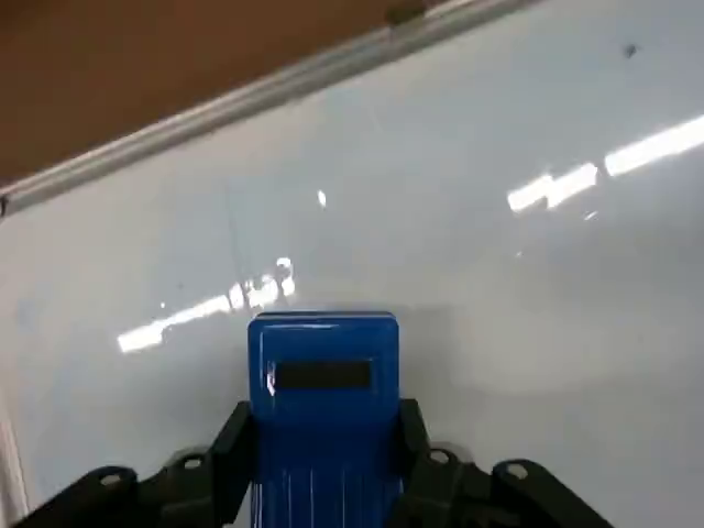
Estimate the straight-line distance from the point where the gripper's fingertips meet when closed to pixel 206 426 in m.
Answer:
0.091

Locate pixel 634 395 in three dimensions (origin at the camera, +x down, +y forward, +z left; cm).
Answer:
(5.4, 17.4, -11.6)

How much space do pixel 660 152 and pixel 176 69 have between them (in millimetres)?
241

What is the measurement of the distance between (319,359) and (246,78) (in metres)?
0.162

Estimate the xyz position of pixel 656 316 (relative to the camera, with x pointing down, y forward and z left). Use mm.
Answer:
(21, 174, -125)

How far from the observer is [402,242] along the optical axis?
197mm

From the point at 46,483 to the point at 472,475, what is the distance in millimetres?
244

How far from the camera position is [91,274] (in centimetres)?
23.0

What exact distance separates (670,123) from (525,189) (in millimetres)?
63

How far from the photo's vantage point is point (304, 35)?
216mm

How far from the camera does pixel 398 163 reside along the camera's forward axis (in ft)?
0.652

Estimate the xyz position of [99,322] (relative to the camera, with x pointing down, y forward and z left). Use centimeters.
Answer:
(3.1, 22.8, 13.7)

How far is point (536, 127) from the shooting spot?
187 mm

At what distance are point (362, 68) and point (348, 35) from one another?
21 mm

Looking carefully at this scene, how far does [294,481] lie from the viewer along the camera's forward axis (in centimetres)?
13.3

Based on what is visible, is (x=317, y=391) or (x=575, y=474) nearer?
(x=317, y=391)

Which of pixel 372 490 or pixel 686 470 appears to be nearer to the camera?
pixel 372 490

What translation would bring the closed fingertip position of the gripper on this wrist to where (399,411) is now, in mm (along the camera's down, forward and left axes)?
(-9, -21, -23)

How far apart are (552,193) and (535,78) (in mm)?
52

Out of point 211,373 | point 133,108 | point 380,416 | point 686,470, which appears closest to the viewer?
point 380,416

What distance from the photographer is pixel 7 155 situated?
25.4cm

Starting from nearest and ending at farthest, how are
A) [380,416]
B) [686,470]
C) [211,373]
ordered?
[380,416] → [686,470] → [211,373]

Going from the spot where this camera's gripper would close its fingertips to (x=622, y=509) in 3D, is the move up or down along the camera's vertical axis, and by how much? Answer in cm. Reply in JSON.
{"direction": "down", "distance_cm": 4.5}

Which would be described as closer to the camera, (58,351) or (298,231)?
(298,231)

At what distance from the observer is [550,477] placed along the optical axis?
0.097m

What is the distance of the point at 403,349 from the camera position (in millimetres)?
195

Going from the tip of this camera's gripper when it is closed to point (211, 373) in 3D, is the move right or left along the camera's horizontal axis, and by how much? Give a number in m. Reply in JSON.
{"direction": "left", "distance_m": 0.063}
